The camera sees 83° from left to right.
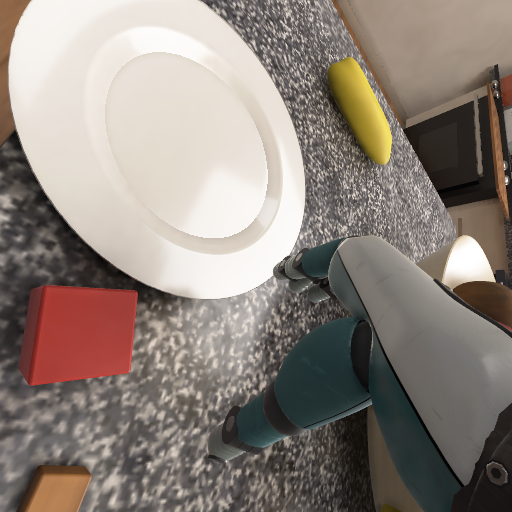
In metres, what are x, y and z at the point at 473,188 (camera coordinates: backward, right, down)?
(-2.474, 1.856, -0.576)

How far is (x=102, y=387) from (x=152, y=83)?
0.836 feet

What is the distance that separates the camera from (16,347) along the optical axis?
0.18 m

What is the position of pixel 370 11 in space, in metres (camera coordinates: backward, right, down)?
(-2.822, 1.114, -2.379)

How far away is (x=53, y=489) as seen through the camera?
17.0 cm

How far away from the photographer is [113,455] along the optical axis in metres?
0.21

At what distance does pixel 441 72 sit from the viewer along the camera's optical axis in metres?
3.13

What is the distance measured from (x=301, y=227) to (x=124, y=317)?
243 mm

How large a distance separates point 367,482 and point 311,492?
14.3cm

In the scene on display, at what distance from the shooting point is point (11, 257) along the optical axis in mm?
182

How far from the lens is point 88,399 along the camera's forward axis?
20.1 centimetres

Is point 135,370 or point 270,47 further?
point 270,47

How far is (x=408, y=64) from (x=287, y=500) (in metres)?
4.02

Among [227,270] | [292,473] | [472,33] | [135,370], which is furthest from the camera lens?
[472,33]

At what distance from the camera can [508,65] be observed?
2922 mm

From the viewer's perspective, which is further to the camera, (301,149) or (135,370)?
(301,149)

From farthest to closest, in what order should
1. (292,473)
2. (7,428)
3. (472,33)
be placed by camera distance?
(472,33) → (292,473) → (7,428)

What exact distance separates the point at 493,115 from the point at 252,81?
2.70 meters

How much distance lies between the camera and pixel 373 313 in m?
0.09

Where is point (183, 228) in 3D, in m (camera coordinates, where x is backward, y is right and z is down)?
(-0.263, -0.066, -0.025)

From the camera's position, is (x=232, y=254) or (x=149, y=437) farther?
(x=232, y=254)

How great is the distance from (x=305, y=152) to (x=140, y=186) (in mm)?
267

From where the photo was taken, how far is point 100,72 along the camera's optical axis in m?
0.22
